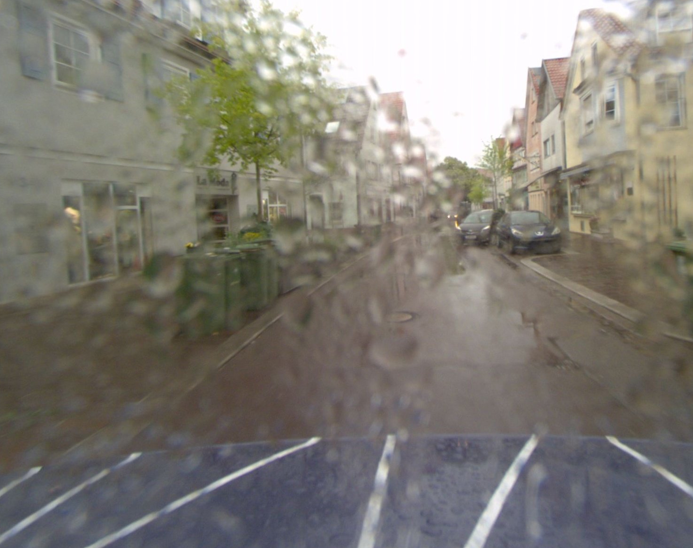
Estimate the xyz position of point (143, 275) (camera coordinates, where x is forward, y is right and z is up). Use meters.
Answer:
(11.08, -4.81, 0.04)

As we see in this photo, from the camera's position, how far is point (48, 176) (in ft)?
28.3

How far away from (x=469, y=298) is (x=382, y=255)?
8416 millimetres

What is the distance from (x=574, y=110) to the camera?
20.0 metres

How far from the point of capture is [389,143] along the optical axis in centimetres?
3580

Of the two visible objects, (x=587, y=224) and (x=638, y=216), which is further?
(x=587, y=224)

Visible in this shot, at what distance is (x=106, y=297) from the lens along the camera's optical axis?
990 cm

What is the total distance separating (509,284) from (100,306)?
343 inches

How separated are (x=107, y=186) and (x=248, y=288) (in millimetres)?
4959

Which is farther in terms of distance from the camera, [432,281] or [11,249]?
[432,281]

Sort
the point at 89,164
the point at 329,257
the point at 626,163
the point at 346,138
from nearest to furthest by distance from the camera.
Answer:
the point at 89,164 < the point at 329,257 < the point at 626,163 < the point at 346,138

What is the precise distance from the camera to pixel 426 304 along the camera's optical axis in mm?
7891

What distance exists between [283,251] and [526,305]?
4778 mm

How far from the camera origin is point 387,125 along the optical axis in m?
42.6

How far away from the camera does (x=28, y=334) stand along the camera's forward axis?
726cm

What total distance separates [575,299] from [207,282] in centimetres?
622

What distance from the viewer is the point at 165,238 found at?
1137 centimetres

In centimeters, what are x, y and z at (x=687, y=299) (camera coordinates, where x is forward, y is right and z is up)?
(473, 408, -32)

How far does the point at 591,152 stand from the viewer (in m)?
15.6

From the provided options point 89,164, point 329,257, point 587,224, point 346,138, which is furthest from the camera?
point 346,138

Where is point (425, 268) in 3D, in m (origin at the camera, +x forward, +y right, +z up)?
(12.82, 2.49, 0.20)

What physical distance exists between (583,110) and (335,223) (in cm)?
1844

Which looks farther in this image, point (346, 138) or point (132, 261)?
point (346, 138)
